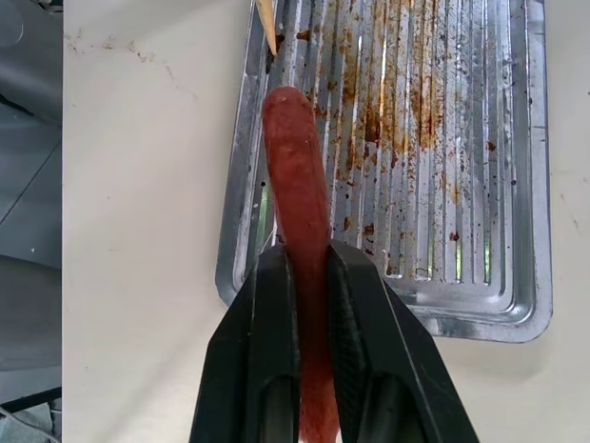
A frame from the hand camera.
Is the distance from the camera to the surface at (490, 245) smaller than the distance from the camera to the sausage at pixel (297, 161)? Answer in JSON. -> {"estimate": false}
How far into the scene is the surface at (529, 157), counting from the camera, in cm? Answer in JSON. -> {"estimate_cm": 17.6}
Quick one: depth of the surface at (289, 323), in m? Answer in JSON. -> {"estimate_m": 0.063}
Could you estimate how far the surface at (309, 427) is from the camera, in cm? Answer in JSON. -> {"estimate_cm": 8.7}
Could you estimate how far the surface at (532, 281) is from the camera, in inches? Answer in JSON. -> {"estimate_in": 6.5}
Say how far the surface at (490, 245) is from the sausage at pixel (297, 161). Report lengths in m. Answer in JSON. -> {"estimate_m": 0.125}
